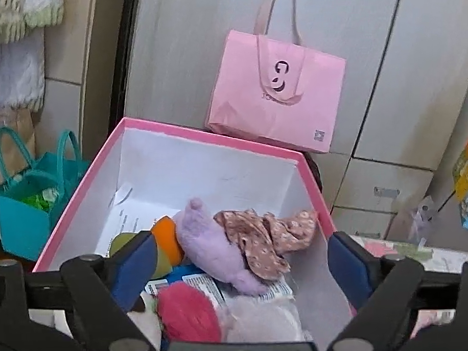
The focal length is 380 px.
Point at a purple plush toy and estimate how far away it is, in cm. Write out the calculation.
Position in the image: (206, 243)
Edge pixels: (199, 268), (231, 243)
Size in pixels = sqrt((231 - 199)**2 + (268 - 243)**2) = 41 px
True size ~ 3.6 cm
Distance = focal length * true size / size in pixels = 380 * 3.6 / 41 = 33.4 cm
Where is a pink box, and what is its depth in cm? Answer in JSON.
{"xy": [81, 187], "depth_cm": 27.3}
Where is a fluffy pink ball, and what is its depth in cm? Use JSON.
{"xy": [188, 317], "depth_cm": 23.6}
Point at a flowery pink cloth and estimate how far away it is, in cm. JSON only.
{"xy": [267, 238], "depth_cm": 31.9}
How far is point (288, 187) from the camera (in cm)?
43.8
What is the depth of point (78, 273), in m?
0.090
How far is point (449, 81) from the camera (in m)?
1.083
